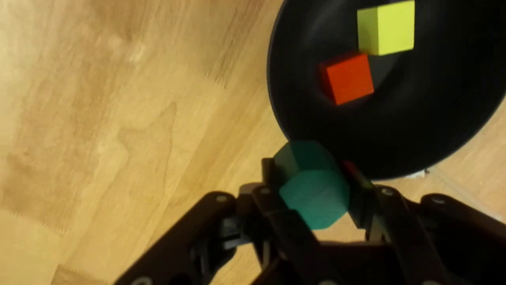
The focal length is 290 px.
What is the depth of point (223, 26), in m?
0.239
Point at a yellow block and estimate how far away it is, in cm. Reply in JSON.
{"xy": [395, 29], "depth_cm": 21.8}
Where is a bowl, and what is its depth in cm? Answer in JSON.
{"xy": [411, 130], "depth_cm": 24.5}
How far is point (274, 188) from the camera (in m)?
0.131
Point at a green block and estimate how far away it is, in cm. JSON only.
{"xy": [315, 200], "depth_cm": 14.7}
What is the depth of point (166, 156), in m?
0.282
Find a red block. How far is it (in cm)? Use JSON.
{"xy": [350, 79], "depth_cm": 23.4}
